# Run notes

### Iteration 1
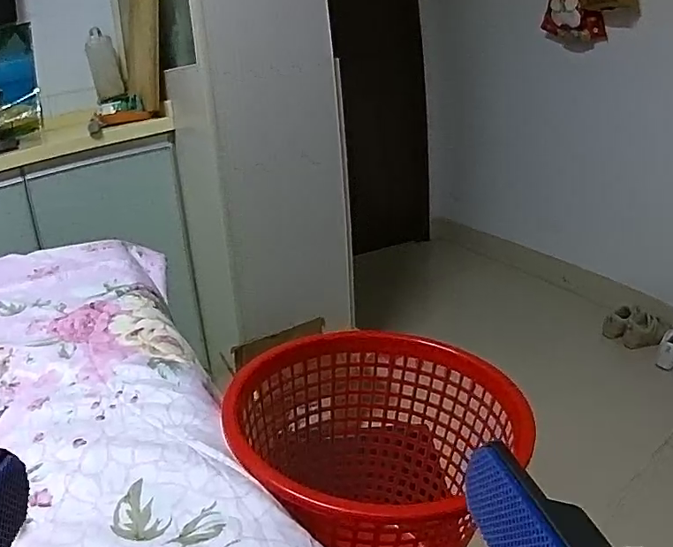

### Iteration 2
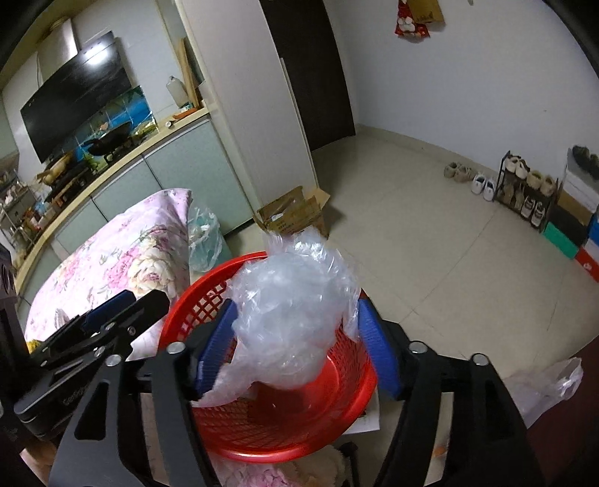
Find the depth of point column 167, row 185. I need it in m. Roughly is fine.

Point column 167, row 185 sits about 1.01 m away.

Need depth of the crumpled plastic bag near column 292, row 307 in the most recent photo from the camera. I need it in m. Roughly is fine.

About 0.11 m from the camera.

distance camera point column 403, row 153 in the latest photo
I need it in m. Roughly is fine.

That's 1.61 m.

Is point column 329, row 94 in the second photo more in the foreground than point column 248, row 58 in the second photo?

no

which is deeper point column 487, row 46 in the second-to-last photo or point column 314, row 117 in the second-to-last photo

Point column 487, row 46 in the second-to-last photo, I'd say.

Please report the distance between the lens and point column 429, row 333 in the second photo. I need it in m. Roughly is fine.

Estimated at 0.71 m.

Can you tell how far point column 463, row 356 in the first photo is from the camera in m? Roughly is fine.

0.41 m or so.

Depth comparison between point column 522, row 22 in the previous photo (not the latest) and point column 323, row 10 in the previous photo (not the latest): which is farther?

Point column 522, row 22 in the previous photo (not the latest) is further.

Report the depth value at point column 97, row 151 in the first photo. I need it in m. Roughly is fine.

Its depth is about 1.18 m.

